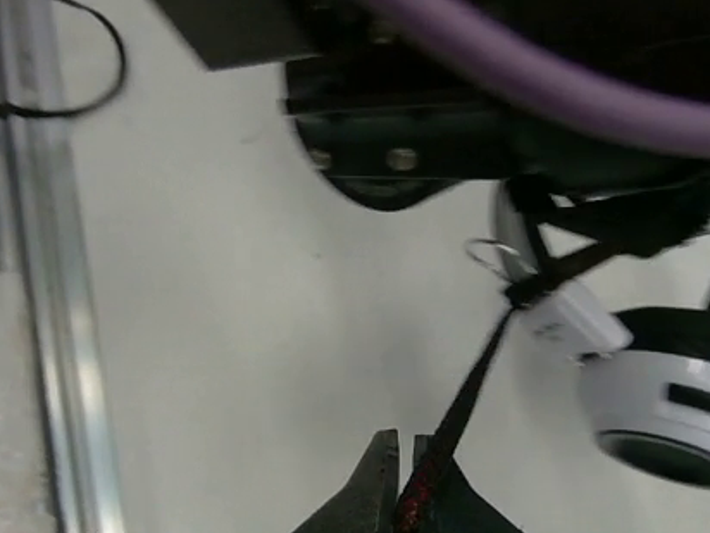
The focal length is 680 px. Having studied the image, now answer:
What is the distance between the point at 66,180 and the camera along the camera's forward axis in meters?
0.455

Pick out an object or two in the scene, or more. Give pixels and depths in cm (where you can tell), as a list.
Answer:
- thin cable [473, 380]
- headphones [705, 397]: 26.6 cm

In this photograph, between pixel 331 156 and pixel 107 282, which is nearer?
pixel 331 156

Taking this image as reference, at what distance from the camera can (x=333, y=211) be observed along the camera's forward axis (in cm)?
48.6

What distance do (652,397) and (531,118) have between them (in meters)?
0.189

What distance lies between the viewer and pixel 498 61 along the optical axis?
10.1 cm

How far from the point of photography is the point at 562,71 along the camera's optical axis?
0.336 ft

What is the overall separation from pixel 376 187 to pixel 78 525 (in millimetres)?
315

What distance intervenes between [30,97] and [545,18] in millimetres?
428

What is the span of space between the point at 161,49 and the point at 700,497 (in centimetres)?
50.6

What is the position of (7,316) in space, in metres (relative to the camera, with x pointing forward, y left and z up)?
(0.415, 0.205, -0.030)

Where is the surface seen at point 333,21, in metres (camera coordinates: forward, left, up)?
(0.132, 0.004, 0.046)

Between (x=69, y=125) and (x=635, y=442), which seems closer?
(x=635, y=442)

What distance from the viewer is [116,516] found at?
1.284ft

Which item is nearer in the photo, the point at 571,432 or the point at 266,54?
the point at 266,54

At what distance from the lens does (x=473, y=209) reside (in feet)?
1.672

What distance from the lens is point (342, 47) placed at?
138 mm

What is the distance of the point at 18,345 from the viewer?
0.411m
